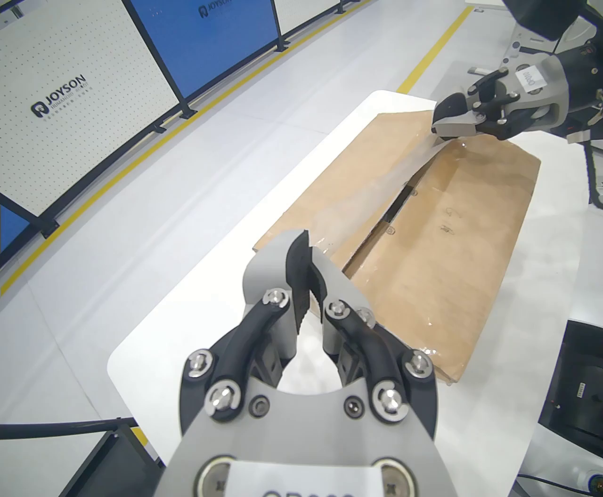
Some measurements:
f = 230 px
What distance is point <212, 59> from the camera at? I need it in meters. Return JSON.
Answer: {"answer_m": 1.9}
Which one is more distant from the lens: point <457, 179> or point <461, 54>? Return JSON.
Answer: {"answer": "point <461, 54>"}
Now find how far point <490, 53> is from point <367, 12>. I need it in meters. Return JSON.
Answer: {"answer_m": 1.8}
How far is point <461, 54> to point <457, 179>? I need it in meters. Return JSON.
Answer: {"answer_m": 2.7}
